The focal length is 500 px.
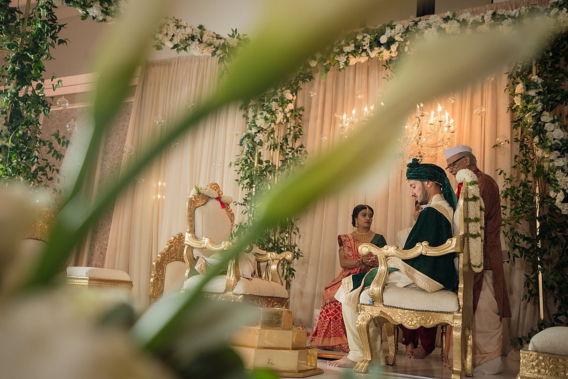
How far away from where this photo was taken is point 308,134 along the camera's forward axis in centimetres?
700

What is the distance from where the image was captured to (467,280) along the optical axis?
11.1 feet

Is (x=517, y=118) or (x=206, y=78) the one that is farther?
(x=206, y=78)

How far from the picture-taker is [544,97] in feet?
15.7

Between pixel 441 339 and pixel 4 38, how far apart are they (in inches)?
211

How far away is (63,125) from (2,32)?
3.77 m

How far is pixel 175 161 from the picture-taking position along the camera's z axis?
7578mm

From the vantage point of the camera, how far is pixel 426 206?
11.6 feet

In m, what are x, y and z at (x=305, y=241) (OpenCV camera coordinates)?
(0.28, 0.68, 6.62)

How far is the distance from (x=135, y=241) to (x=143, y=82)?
2.57 m

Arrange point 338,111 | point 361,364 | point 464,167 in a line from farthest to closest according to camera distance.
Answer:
point 338,111 → point 464,167 → point 361,364

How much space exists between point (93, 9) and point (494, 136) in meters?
4.59

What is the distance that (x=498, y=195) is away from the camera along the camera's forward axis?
4.14m

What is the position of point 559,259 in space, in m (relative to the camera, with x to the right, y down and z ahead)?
(2.73, 0.69, 4.97)

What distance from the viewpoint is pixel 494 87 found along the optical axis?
6.04 metres

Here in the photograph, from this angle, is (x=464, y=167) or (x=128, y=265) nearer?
(x=464, y=167)

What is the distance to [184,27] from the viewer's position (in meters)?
5.57

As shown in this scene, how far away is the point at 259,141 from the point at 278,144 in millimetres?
293

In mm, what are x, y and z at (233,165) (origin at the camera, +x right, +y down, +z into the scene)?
(-716, -343, 7090)

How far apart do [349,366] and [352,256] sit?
6.11 feet

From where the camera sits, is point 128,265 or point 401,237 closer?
point 401,237

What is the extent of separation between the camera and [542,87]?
4820 mm

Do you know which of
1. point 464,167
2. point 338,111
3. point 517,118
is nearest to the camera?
point 464,167
